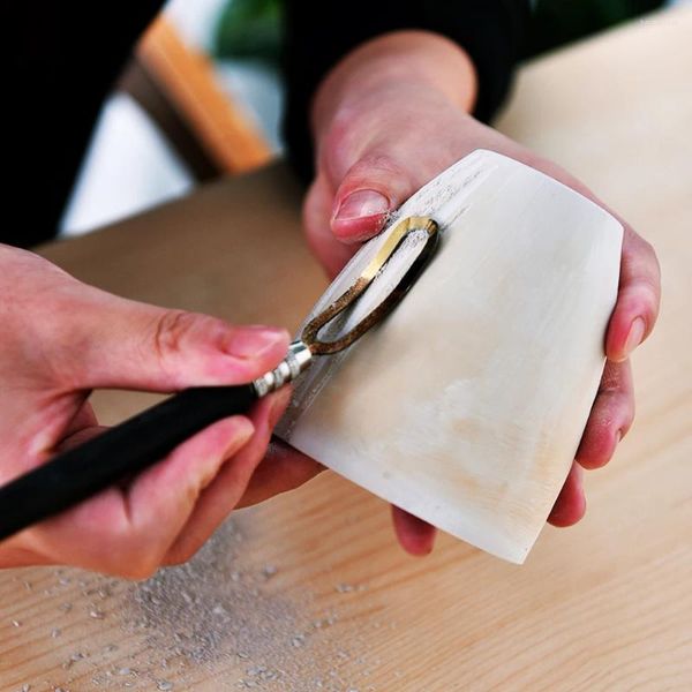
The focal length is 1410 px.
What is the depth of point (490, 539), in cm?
36.3
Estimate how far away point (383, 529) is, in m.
0.425
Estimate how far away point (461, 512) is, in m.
0.360
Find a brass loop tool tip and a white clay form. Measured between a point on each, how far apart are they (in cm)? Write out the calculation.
Brass loop tool tip: pixel (350, 300), depth ≈ 37.0 cm
White clay form: pixel (475, 358), depth ≈ 35.6 cm
Difference in the image plane ≈ 3.5 cm
Depth difference = 37.0 - 35.6 = 1.4 cm
Straight-line distance = sqrt(difference in the image plane^2 + depth difference^2) = sqrt(3.5^2 + 1.4^2) = 3.8 cm
